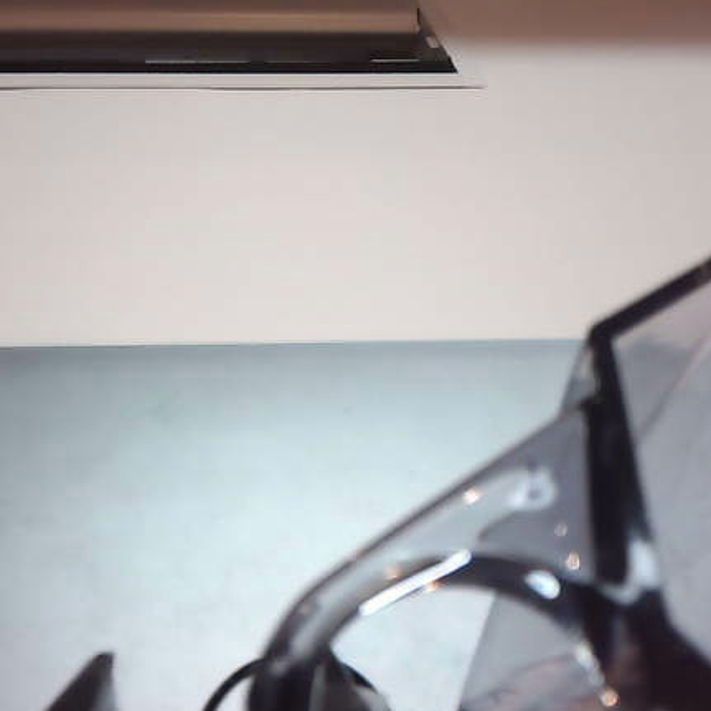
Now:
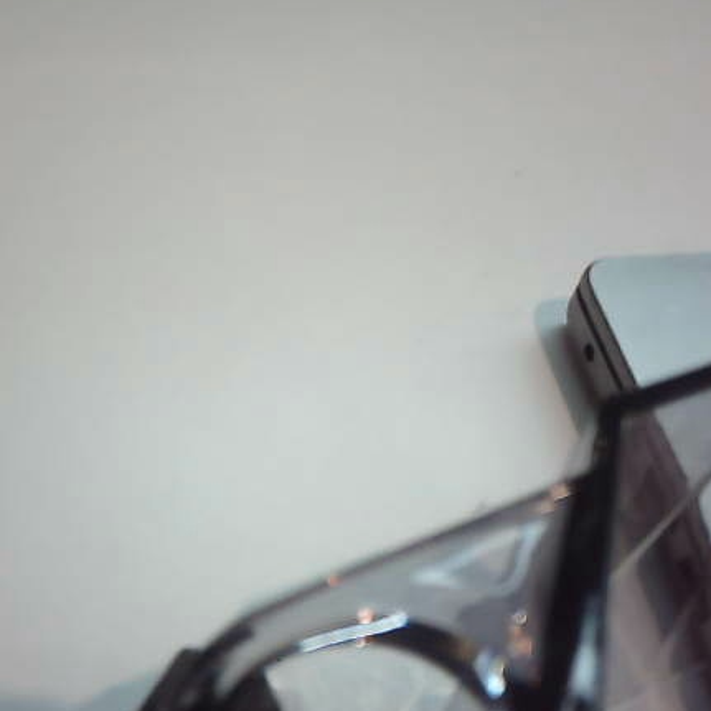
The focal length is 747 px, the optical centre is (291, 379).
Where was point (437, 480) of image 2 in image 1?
out of view
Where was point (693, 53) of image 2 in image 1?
[122, 170]
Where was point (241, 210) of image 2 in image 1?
out of view
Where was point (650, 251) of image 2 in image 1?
out of view
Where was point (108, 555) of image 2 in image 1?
out of view
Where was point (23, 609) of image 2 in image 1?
out of view
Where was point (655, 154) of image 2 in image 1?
out of view
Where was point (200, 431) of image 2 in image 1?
out of view
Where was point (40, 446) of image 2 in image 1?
out of view
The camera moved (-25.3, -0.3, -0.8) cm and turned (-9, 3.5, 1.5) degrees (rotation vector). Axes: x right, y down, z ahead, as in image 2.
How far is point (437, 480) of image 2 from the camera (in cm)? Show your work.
Match in image 1: out of view, so can't triangulate
Estimated depth ≈ 18.0 cm
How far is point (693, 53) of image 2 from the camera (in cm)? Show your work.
Match in image 1: (122, 170)
Lens distortion: small
With the camera's turn undone = (122, 170) rotated by (9, -3.5, -1.5) degrees = (54, 37)
Parallax in x = 54 - 693 = -639 px
Pixels from centre = 54 - 291 = -237 px
Depth = (focal length · move right - pixels from centre · move ahead) / parallax = (747 · (-25.3) - (-237) · (-0.8)) / (-639) = (-18899.1 - 189.6) / (-639) = -19088.7 / (-639) = 29.9 cm
